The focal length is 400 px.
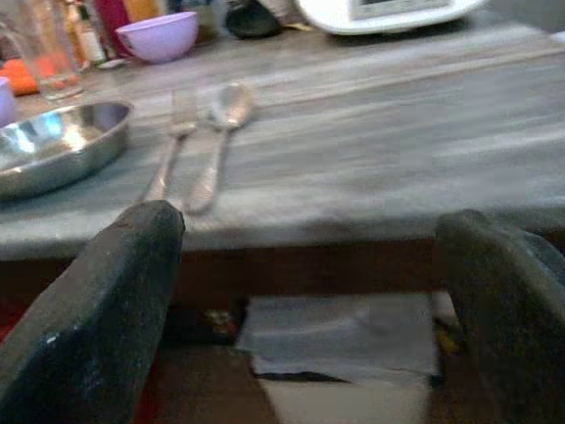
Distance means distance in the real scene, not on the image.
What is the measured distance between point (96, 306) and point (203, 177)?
0.702 ft

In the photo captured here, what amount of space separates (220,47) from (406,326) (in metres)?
0.590

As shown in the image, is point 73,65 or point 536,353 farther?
point 73,65

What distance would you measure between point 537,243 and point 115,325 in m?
0.078

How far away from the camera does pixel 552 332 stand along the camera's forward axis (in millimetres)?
63

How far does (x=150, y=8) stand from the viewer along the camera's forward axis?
0.746m

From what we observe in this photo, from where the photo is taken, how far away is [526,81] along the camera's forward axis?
0.314 meters

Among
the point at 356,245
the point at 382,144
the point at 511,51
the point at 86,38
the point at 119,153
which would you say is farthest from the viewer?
the point at 86,38

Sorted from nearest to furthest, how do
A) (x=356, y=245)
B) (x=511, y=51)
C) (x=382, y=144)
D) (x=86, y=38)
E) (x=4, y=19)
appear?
(x=356, y=245) < (x=382, y=144) < (x=511, y=51) < (x=4, y=19) < (x=86, y=38)

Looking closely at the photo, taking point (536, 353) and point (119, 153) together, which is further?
point (119, 153)

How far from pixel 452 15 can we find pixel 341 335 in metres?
0.509

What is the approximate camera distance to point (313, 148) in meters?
0.279

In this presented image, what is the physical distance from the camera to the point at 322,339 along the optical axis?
2.290 feet

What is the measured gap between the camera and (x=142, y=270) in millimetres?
74

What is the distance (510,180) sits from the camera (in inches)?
8.08

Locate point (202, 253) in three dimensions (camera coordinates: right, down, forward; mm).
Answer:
(-46, 24, 229)

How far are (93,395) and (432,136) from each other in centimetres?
25.1

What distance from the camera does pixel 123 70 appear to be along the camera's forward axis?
2.299 feet

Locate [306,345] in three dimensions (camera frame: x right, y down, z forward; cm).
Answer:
(4.2, 23.2, 69.7)

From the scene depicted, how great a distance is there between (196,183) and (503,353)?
21.7 centimetres

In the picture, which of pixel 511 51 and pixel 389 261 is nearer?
pixel 389 261

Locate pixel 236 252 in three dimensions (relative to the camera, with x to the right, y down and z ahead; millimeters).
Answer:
(-26, 23, 226)

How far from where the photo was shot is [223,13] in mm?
755
